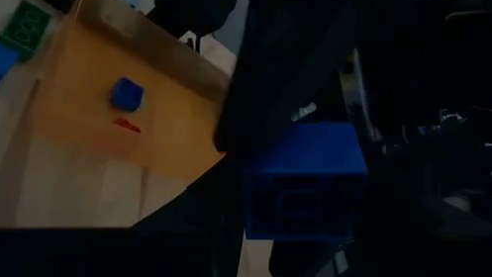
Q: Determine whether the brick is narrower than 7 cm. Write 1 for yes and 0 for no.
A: 1
